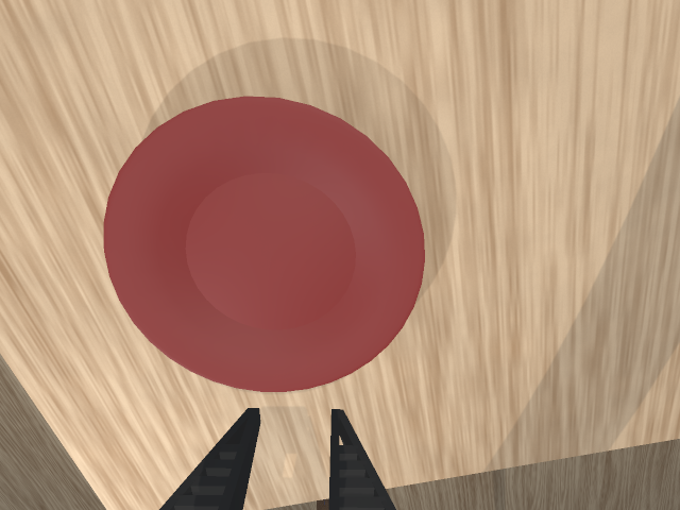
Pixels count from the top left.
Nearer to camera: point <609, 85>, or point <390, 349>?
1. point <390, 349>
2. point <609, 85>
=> 2. point <609, 85>
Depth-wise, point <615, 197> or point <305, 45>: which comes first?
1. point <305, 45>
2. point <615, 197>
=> 1. point <305, 45>
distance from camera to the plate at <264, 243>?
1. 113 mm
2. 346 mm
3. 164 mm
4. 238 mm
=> 4. 238 mm
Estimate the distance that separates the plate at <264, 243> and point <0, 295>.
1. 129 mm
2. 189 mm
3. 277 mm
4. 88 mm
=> 2. 189 mm
